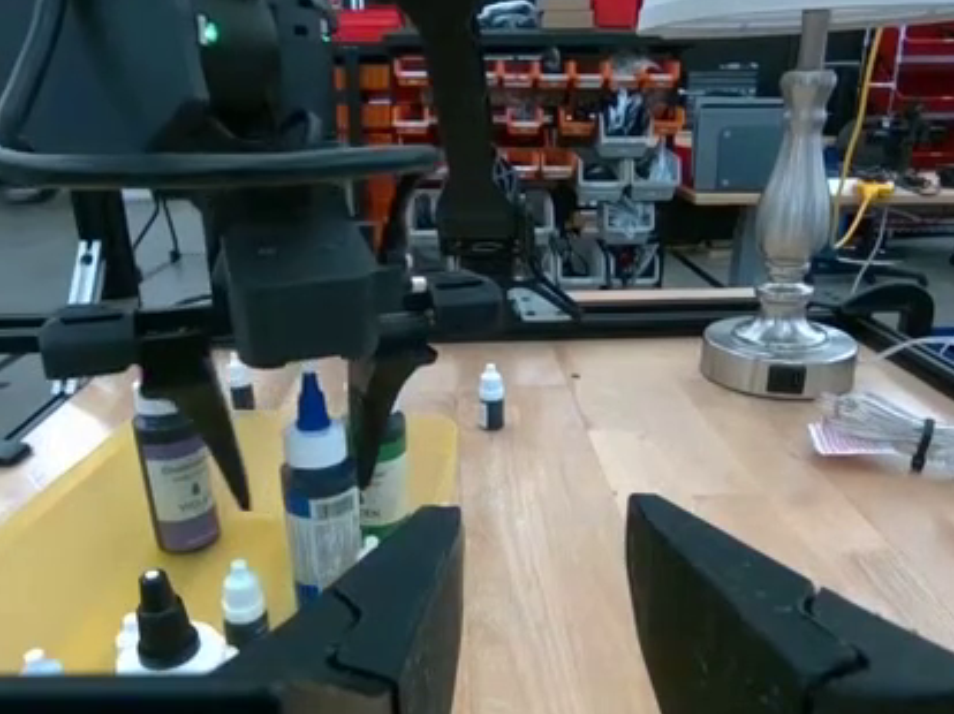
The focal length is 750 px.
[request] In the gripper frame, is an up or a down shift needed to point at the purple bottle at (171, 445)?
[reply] down
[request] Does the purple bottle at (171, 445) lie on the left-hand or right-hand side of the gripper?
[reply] left
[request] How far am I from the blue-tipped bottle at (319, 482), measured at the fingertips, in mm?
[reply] around 221 millimetres
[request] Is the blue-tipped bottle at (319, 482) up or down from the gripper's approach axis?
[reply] down
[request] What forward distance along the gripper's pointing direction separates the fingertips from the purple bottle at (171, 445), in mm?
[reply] around 249 millimetres
